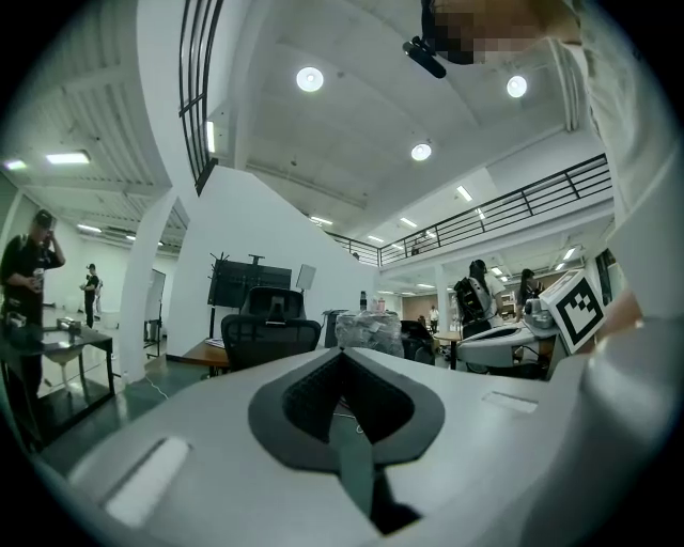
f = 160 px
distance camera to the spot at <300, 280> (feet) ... 8.1
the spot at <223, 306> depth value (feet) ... 6.2
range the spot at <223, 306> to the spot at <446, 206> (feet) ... 26.4
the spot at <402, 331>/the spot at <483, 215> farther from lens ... spot at <483, 215>
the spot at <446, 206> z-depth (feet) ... 19.6
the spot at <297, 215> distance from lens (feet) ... 10.0
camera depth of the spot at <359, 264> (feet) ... 12.2
